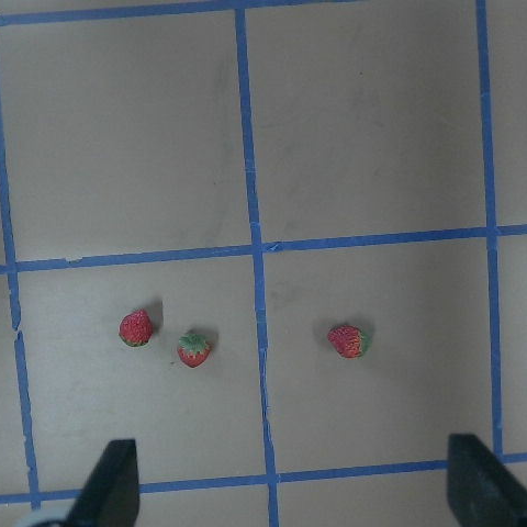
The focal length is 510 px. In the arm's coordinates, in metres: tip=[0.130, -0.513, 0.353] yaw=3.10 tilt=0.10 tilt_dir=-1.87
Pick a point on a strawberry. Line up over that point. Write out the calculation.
Strawberry: at (135, 326)
Spot straight below the gripper: (258, 321)
Error right in the picture ≈ -0.117 m
Error up in the picture ≈ 0.001 m
Picture right, in the arm's axes = (cos(yaw), sin(yaw)) = (cos(3.10), sin(3.10)) = (-0.999, 0.042)
Picture up, in the arm's axes = (-sin(yaw), cos(yaw)) = (-0.042, -0.999)
Move = error right × picture right + error up × picture up = -0.117 × (-0.999, 0.042) + 0.001 × (-0.042, -0.999) = (0.117, -0.006) m
Target = tip + move = (0.130, -0.513) + (0.117, -0.006) = (0.247, -0.519) m
Length of the move = √(0.117² + (-0.006)²) = 0.117 m
Lined up before the move (within 0.02 m)? 0.117 ≥ 0.02, so no
